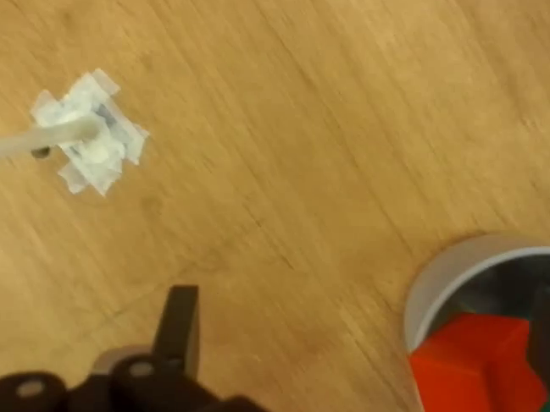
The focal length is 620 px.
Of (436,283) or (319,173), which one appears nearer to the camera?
(436,283)

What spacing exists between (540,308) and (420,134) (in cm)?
12.0

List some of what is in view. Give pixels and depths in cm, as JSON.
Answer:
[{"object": "gray measuring cup", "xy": [440, 273], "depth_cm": 24.8}]

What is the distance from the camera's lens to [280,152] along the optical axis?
0.27 m

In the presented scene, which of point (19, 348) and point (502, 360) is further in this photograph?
point (19, 348)

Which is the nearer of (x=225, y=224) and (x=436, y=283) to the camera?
(x=436, y=283)

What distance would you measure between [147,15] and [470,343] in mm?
180

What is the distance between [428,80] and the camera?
26.2cm

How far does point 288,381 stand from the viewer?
0.930ft

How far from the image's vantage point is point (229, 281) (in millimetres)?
277

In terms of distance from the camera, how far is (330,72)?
0.862ft

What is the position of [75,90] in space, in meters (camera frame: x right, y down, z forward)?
(-0.086, -0.050, 0.266)

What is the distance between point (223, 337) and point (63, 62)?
14.0cm

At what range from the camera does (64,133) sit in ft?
0.79

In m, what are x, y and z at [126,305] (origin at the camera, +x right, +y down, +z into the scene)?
(-0.068, 0.046, 0.280)

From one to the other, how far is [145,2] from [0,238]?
123 millimetres

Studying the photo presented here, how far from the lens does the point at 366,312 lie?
0.912 ft

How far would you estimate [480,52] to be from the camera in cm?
26.0
